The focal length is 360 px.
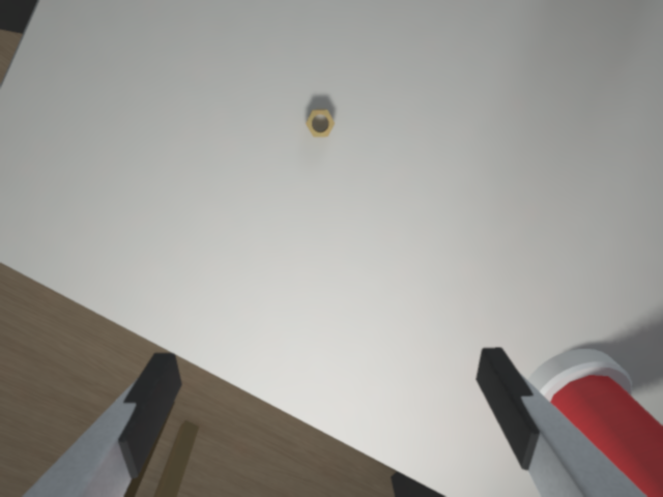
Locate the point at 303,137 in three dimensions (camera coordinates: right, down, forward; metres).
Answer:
(-0.019, -0.073, 0.239)

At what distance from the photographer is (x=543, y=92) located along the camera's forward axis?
237mm

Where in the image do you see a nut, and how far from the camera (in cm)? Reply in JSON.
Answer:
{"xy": [328, 127], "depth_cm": 22.9}

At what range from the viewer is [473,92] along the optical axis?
0.768 feet

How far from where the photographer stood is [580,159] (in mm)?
256

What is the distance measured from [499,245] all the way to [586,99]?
111 millimetres

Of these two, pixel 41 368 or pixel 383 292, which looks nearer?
pixel 383 292

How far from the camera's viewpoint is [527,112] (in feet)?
0.79

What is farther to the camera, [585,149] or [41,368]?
[41,368]

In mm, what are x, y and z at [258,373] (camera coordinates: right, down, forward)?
(-63, 108, 315)

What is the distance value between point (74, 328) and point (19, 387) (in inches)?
15.50

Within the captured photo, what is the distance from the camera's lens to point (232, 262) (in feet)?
0.89

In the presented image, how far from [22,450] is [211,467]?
31.85 inches

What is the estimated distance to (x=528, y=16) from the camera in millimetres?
219

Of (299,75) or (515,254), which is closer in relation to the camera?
(299,75)

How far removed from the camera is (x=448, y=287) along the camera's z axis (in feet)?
0.96

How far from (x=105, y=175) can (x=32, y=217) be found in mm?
62

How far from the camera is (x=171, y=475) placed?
1.35 metres
